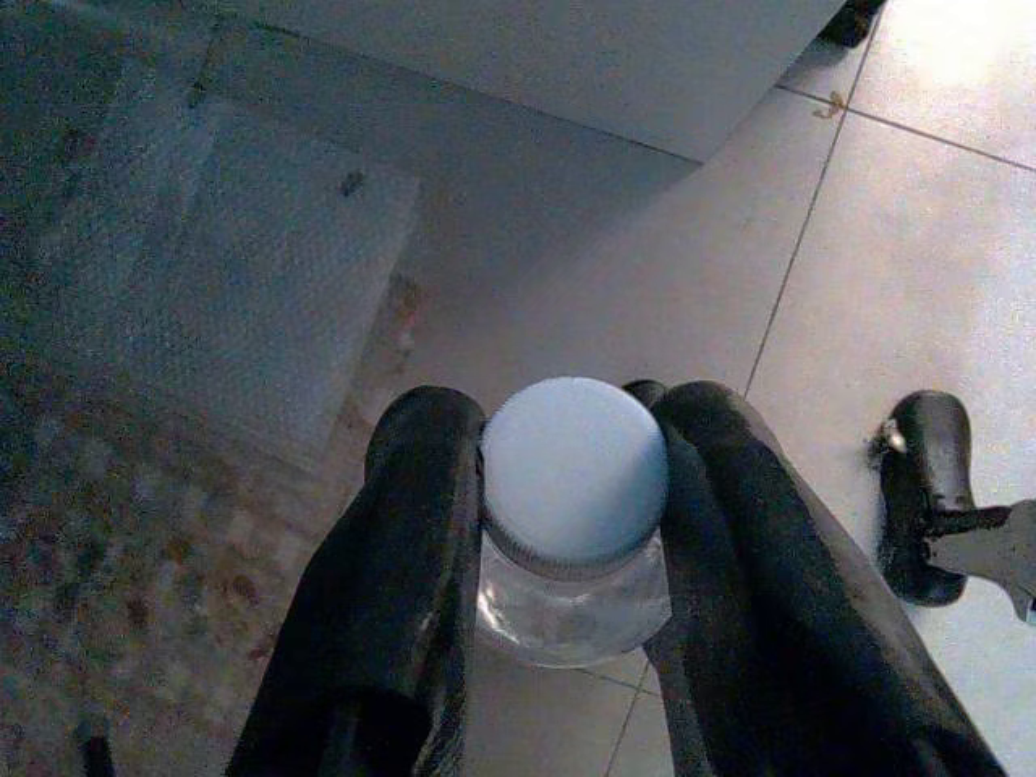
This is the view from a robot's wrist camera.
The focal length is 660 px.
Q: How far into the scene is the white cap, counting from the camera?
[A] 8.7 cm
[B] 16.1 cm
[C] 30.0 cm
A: [A] 8.7 cm
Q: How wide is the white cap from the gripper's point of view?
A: 2.4 cm.
